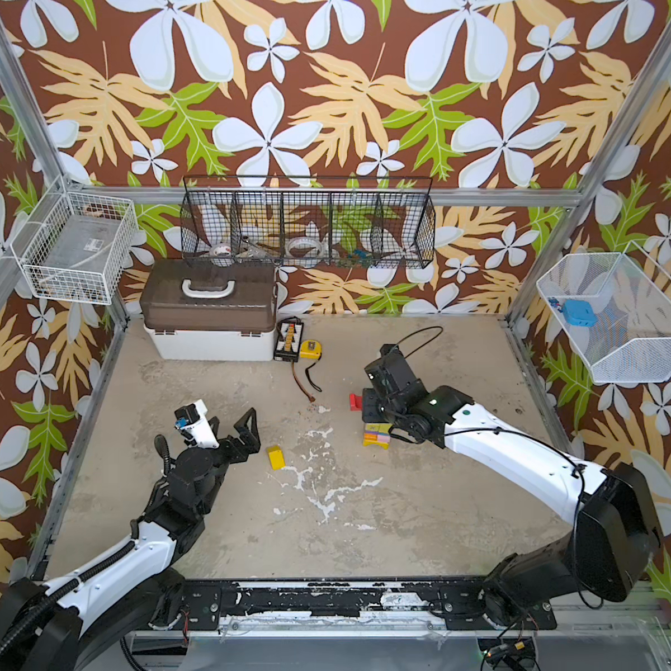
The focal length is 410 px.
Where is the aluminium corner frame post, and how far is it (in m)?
(610, 164), 0.875 m
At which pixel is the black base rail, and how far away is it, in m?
(300, 605), 0.764 m
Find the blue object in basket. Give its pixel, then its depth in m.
(577, 312), 0.871 m
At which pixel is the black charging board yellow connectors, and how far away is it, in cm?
(288, 337), 116.3 cm
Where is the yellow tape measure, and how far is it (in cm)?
(310, 348), 112.9 cm
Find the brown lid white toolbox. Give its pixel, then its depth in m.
(200, 311), 0.973 m
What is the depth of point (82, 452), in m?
0.990
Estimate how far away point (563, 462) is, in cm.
47.7
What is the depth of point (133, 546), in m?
0.548
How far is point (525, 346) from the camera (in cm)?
121.8
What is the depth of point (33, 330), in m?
0.854
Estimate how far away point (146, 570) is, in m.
0.557
